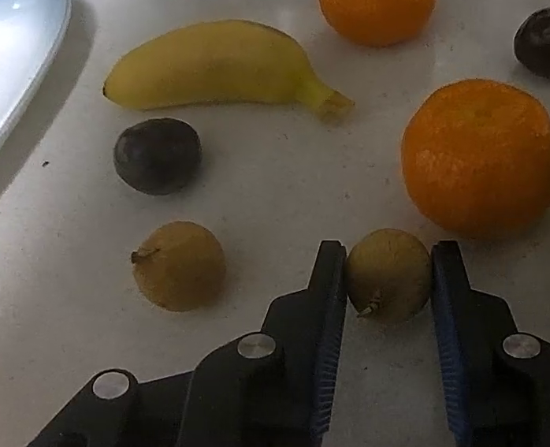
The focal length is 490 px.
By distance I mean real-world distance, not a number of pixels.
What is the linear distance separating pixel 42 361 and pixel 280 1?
0.19 meters

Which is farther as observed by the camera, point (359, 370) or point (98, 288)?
point (98, 288)

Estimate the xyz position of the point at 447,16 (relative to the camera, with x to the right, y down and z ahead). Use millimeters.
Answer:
(73, -89, 186)

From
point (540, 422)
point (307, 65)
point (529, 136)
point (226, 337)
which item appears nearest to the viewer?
point (540, 422)

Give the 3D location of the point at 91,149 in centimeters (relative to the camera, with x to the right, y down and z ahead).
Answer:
(-7.8, -2.7, 19.1)

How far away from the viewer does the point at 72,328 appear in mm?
151

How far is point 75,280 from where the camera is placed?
16.1 centimetres

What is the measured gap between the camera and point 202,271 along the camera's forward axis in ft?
0.44

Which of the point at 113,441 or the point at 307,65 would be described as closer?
the point at 113,441

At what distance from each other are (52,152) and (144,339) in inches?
3.94

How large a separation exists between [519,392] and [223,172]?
0.12 metres

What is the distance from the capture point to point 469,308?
87 mm

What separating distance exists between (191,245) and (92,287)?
4.9 cm

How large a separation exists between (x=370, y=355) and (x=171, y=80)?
12.1 cm

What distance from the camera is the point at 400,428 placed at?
115 millimetres

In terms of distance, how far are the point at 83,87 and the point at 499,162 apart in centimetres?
18.9

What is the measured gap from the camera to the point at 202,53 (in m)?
0.17

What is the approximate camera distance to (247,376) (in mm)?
76

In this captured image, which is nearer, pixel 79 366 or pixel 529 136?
pixel 529 136

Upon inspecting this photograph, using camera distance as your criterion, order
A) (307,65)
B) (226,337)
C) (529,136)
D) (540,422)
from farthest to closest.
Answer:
(307,65), (226,337), (529,136), (540,422)

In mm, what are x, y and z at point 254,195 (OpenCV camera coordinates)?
(-7, -9, 161)

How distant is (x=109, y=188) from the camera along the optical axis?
7.01 inches

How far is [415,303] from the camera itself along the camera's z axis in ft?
0.37
